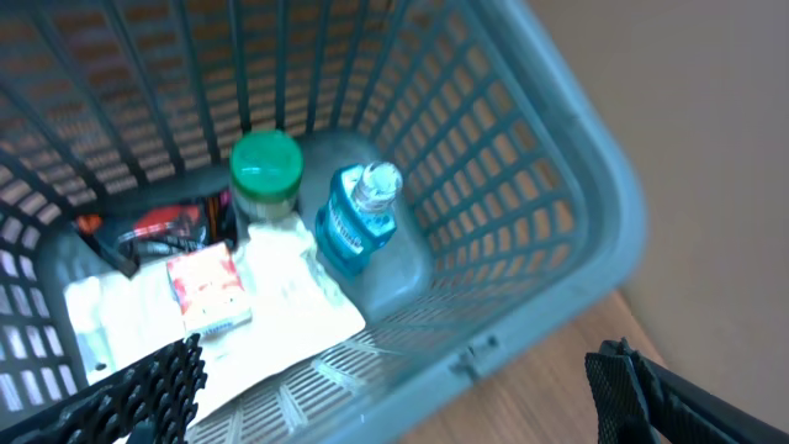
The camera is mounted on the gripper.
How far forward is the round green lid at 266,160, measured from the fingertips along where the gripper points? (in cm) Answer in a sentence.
Along where the gripper points, the separation between its tips and the round green lid at 266,160 is 28.4 cm.
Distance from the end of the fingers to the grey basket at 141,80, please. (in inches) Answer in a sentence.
The grey basket at 141,80 lies roughly 11.8 in from the fingertips.
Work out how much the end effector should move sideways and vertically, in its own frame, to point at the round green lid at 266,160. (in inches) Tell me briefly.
It's 4.6 in to the left and 1.5 in down.
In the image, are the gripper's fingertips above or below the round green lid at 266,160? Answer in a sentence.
The gripper's fingertips appear below the round green lid at 266,160 in the image.
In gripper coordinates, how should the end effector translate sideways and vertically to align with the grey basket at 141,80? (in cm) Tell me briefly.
It's 18.4 cm to the left and 3.8 cm up.
